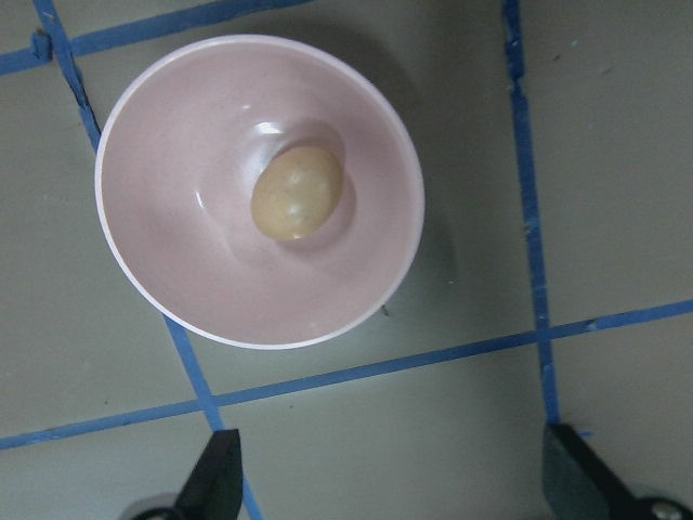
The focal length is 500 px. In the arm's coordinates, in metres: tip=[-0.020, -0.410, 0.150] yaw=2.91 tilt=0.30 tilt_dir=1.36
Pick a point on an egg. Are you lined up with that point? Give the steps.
Egg: pixel (297, 192)
Where the gripper would land: (371, 290)
Error right in the image ≈ -0.038 m
Error up in the image ≈ 0.051 m
Image right, in the arm's axes = (cos(yaw), sin(yaw)) = (cos(2.91), sin(2.91)) = (-0.973, 0.230)
Image up, in the arm's axes = (-sin(yaw), cos(yaw)) = (-0.230, -0.973)
Move = error right * image right + error up * image up = -0.038 * (-0.973, 0.230) + 0.051 * (-0.230, -0.973) = (0.025, -0.058) m
New position = tip + move = (-0.020, -0.410) + (0.025, -0.058) = (0.005, -0.468) m
Distance to move = sqrt(0.025^2 + (-0.058)^2) = 0.063 m
Lined up (within 0.02 m)? 0.063 >= 0.02, so no
